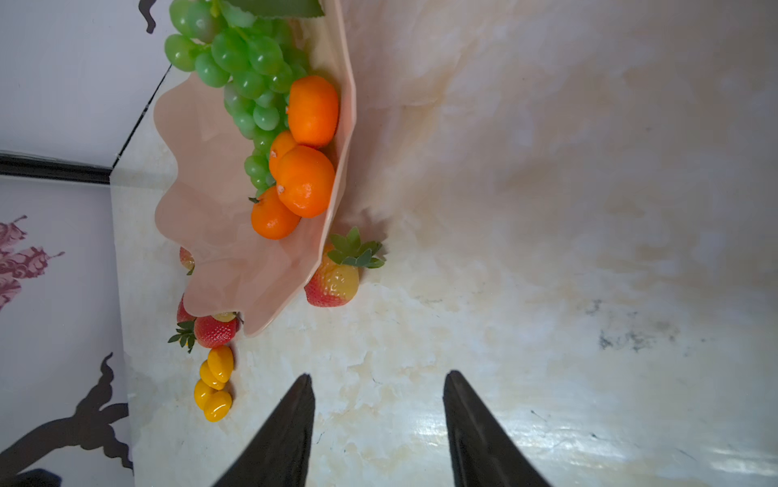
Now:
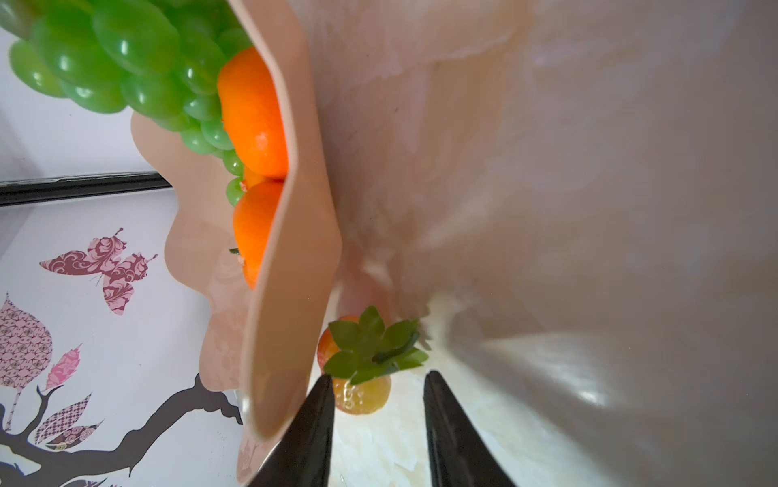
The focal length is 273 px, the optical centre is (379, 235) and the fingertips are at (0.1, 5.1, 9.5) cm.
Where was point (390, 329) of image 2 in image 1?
[363, 245]
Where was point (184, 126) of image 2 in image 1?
[241, 109]
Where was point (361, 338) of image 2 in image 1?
[347, 246]
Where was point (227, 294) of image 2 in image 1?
[217, 251]
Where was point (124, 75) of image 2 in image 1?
[245, 70]
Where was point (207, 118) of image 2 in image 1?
[264, 106]
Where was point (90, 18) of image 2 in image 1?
[245, 41]
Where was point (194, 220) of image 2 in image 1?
[188, 188]
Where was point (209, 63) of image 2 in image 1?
[284, 77]
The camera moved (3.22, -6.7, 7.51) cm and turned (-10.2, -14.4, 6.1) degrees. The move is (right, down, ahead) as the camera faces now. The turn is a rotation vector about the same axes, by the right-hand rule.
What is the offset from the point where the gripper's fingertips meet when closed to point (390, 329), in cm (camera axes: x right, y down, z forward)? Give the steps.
Same point in image 1: (363, 245)
Lens distortion: small
Without the rotation = (363, 245) rotated by (10.2, 14.4, -6.1) degrees = (431, 194)
Disparity in y = 194 − 329 = -135 px
Pixels from centre = 194 − 235 = -41 px
Depth = (focal length × move down − pixels from centre × move ahead) / disparity = (273 × (-6.7) − (-41) × 7.51) / (-135) = (-1829.1 − (-307.91)) / (-135) = -1521.19 / (-135) = 11.3 cm
Right of the camera ≈ 0.4 cm
Down from the camera ≈ 3.6 cm
From the fingertips = (right, down, depth) − fingertips = (0.4, 3.6, 11.3) − (0.1, 5.1, 9.5) = (0.3, -1.5, 1.8) cm
Between the fingers? no
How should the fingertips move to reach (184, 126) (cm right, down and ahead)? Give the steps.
Same point in image 1: (241, 109)
Lens distortion: small
Without the rotation = (241, 109) rotated by (10.2, 14.4, -6.1) degrees = (296, 73)
Disparity in x = 296 − 184 = 112 px
Pixels from centre = 296 − 379 = -83 px
Depth = (focal length × move right − pixels from centre × move ahead) / disparity = (273 × 3.22 − (-83) × 7.51) / 112 = (879.06 − (-623.33)) / 112 = 1502.39 / 112 = 13.4 cm
Right of the camera ≈ -9.6 cm
Down from the camera ≈ -5.0 cm
From the fingertips = (right, down, depth) − fingertips = (-9.6, -5.0, 13.4) − (0.1, 5.1, 9.5) = (-9.7, -10.1, 3.9) cm
Between the fingers? no
